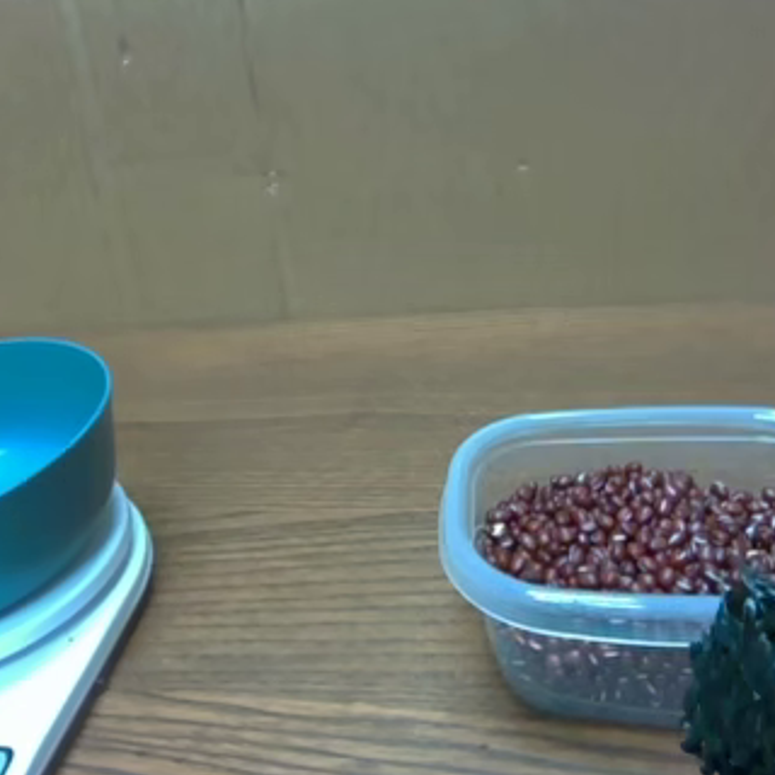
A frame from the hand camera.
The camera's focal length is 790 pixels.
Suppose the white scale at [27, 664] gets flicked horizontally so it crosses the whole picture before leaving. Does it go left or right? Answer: right
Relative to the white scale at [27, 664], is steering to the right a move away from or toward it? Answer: away from
